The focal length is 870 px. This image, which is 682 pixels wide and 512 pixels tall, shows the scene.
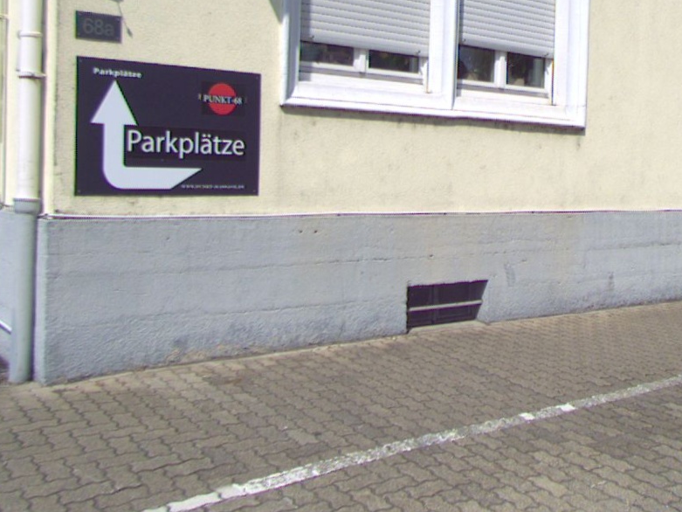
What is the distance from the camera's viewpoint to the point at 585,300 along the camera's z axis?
7.86 m

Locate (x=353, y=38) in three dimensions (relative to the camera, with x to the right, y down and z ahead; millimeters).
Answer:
(97, -1597, 6581)

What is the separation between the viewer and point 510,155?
287 inches

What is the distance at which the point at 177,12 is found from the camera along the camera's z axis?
5684 millimetres

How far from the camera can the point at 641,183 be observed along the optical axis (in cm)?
826

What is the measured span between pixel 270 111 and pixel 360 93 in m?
0.79

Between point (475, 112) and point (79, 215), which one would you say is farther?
point (475, 112)

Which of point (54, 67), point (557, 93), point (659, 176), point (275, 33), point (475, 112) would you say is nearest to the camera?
point (54, 67)

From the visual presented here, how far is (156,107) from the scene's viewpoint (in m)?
5.63

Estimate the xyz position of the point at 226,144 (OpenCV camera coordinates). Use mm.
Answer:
(-742, -714, 5858)

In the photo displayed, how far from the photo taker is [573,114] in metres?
7.71

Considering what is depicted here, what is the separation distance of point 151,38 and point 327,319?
222 centimetres

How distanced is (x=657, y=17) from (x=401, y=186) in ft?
11.5

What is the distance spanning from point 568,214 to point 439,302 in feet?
5.13

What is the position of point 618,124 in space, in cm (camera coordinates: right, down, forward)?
(267, -121, 803)

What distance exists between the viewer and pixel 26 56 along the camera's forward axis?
5380mm

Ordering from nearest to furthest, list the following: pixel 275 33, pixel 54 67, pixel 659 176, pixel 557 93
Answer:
pixel 54 67
pixel 275 33
pixel 557 93
pixel 659 176

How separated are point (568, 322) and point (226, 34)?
11.9 feet

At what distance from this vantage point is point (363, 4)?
659cm

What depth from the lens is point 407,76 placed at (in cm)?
694

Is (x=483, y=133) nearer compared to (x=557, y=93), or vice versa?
(x=483, y=133)

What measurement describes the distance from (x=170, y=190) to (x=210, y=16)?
114cm
